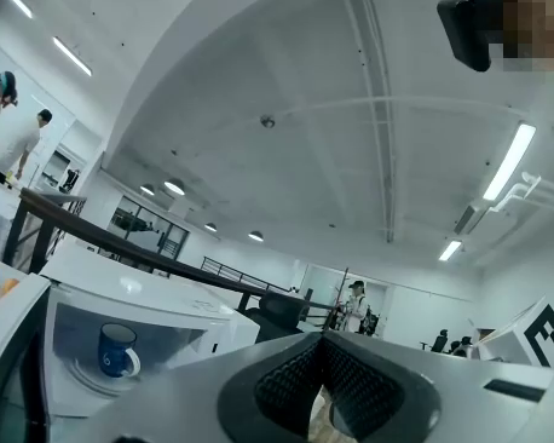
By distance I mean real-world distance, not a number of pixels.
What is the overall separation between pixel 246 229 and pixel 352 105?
511.4 centimetres

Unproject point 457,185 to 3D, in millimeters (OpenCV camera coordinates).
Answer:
(2825, -687, 2072)

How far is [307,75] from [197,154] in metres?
3.131

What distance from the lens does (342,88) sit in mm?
1956

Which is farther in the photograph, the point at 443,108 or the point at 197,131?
the point at 197,131

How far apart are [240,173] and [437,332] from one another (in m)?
6.510

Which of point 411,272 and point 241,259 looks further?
point 241,259

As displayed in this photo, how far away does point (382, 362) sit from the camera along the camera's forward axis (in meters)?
0.053

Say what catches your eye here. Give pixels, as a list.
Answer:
- cup (115, 350)

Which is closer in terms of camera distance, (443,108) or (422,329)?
(443,108)

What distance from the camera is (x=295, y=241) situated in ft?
18.803

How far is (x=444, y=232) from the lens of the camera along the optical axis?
3139 mm

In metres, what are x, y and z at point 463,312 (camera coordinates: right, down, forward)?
(4.845, 2.335, 2.892)

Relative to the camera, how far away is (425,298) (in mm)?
3623

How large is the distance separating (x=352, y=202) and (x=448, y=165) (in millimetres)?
2165

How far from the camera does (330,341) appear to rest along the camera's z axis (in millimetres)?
83

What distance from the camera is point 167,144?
418.7cm

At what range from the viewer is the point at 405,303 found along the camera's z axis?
3.843 m
